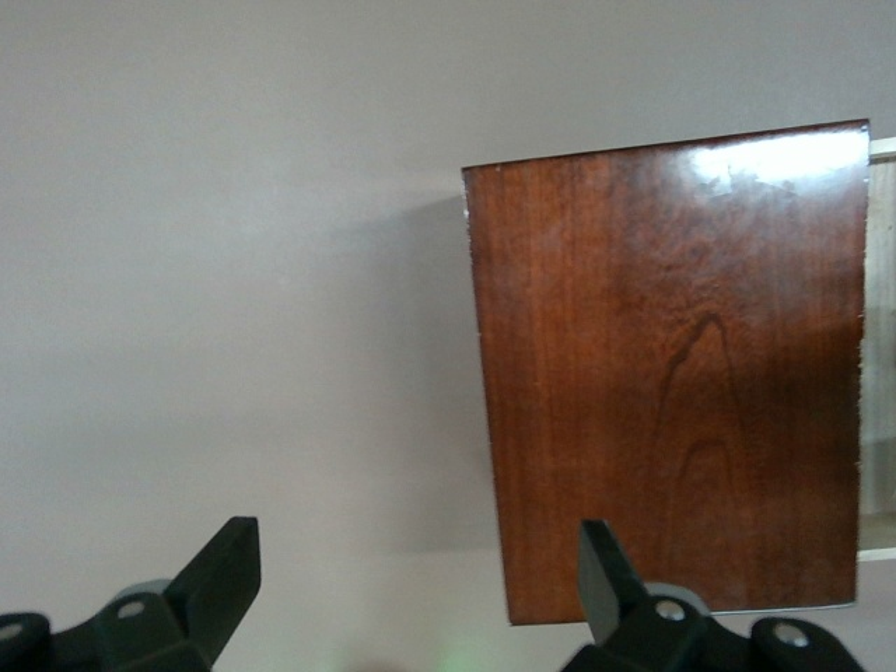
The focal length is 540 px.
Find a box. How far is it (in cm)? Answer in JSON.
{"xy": [672, 364], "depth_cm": 37.2}
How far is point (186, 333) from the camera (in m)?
0.62
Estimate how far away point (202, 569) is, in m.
0.12
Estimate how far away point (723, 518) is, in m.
0.39
